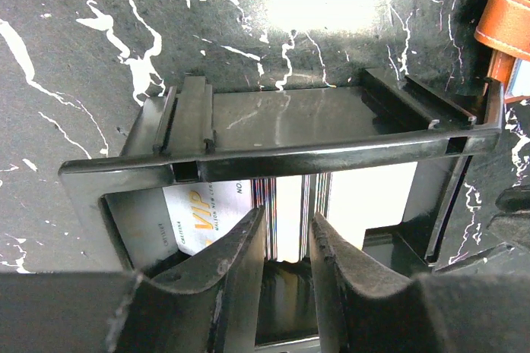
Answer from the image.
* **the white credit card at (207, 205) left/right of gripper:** left
